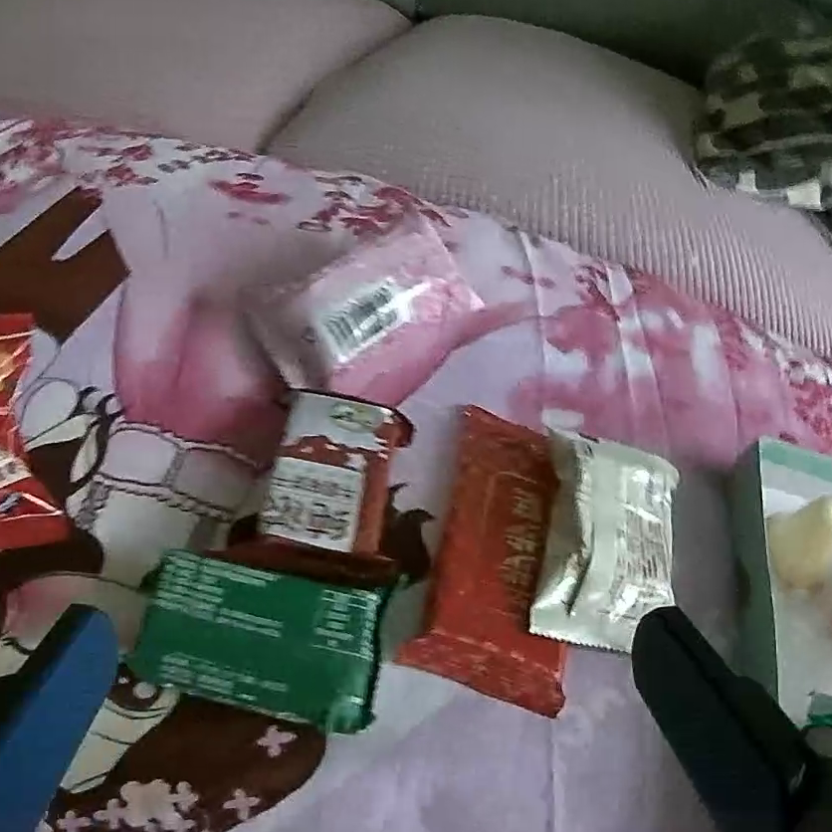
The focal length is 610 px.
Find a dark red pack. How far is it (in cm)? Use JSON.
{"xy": [334, 480], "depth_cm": 20.7}
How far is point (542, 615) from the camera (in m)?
0.199
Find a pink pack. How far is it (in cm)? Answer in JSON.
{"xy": [364, 311], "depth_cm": 24.6}
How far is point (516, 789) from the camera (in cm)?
17.4
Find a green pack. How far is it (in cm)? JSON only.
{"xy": [265, 639], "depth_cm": 17.3}
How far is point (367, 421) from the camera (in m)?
0.223
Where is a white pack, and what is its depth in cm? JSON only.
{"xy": [613, 539], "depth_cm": 20.7}
